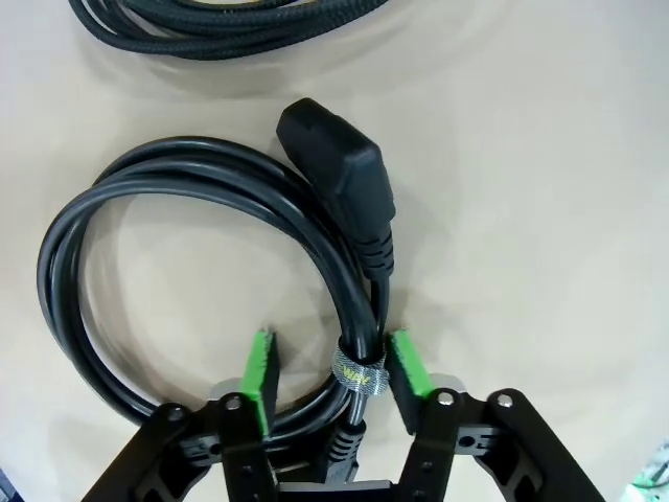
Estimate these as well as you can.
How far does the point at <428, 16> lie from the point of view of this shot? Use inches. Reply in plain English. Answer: The point at <428, 16> appears at a camera distance of 4 in.
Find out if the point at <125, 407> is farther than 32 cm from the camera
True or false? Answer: false
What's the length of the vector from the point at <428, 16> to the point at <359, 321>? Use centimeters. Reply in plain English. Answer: Going straight from the point at <428, 16> to the point at <359, 321> covers 11 cm.
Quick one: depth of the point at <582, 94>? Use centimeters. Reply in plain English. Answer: The point at <582, 94> lies at roughly 11 cm from the camera.
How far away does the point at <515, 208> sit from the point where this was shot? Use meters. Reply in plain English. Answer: The point at <515, 208> sits 0.13 m from the camera.
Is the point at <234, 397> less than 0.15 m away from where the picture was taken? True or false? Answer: true
